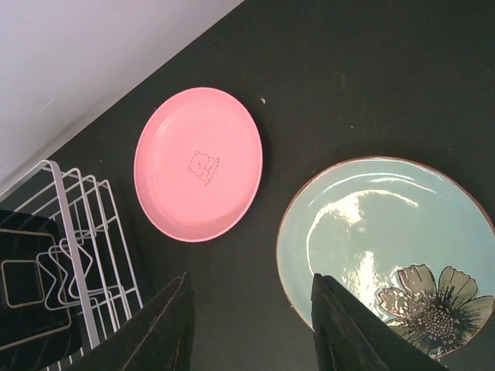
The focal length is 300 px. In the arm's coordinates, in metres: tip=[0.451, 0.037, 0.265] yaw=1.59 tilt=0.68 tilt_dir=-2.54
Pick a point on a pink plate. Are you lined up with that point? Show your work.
Pink plate: at (198, 162)
Spot straight below the gripper: (348, 239)
Gap right in the picture ~ -0.191 m
Gap up in the picture ~ 0.099 m
Picture right, in the arm's axes = (cos(yaw), sin(yaw)) = (cos(1.59), sin(1.59)) = (-0.019, 1.000)
Picture up, in the arm's axes = (-sin(yaw), cos(yaw)) = (-1.000, -0.019)
Move = gap right * picture right + gap up * picture up = -0.191 * (-0.019, 1.000) + 0.099 * (-1.000, -0.019) = (-0.095, -0.193) m
New position = tip + move = (0.451, 0.037) + (-0.095, -0.193) = (0.356, -0.156) m
Length of the move = sqrt((-0.095)**2 + (-0.193)**2) = 0.215 m
Lined up (within 0.02 m)? 0.215 >= 0.02, so no
